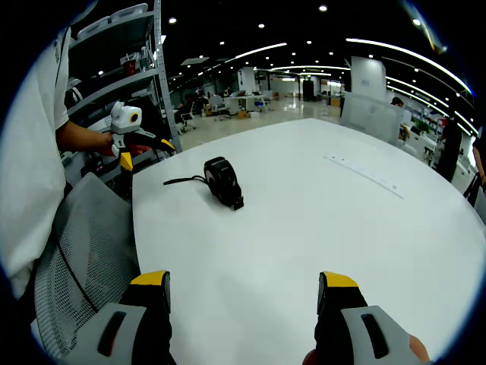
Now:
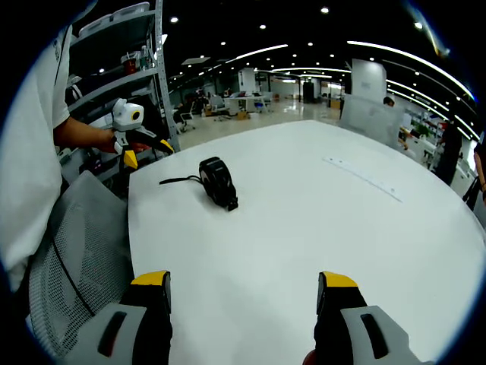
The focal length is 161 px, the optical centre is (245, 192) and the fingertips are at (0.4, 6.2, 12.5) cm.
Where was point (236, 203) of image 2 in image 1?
[241, 202]
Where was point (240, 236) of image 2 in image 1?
[245, 235]
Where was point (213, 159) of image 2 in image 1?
[217, 159]
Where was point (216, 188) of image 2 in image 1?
[222, 188]
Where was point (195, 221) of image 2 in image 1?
[199, 221]
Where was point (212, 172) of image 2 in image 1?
[217, 172]
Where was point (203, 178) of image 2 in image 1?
[208, 178]
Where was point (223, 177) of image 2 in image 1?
[229, 177]
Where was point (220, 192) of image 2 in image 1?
[225, 192]
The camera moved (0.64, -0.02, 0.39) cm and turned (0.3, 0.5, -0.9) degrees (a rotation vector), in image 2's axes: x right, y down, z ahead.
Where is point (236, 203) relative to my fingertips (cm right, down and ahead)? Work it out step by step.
In image 1: (241, 202)
Lens distortion: small
With the camera's turn undone = (241, 202) rotated by (-0.3, -0.5, 0.9) degrees = (239, 203)
Parallax in x = 239 - 236 = 3 px, too small to triangulate
Depth ≈ 31.2 cm
Right of the camera = (x - centre x) × depth / focal length = (236 - 245) × 31.2 / 161 = -1.7 cm
Down from the camera = (y - centre y) × depth / focal length = (203 - 192) × 31.2 / 161 = 2.1 cm
From the fingertips = (right, down, depth) - fingertips = (-1.7, 2.1, 31.2) - (0.4, 6.2, 12.5) = (-2.1, -4.1, 18.7) cm
Is that point where the fingertips would close? no
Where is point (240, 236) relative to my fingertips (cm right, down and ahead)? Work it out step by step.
In image 1: (245, 235)
Lens distortion: small
With the camera's turn undone = (245, 235) rotated by (-0.3, -0.5, 0.9) degrees = (243, 236)
Parallax in x = 243 - 240 = 3 px, too small to triangulate
Depth ≈ 25.5 cm
Right of the camera = (x - centre x) × depth / focal length = (240 - 245) × 25.5 / 161 = -0.8 cm
Down from the camera = (y - centre y) × depth / focal length = (236 - 192) × 25.5 / 161 = 7.0 cm
From the fingertips = (right, down, depth) - fingertips = (-0.8, 7.0, 25.5) - (0.4, 6.2, 12.5) = (-1.2, 0.8, 13.0) cm
Is that point where the fingertips would close? no
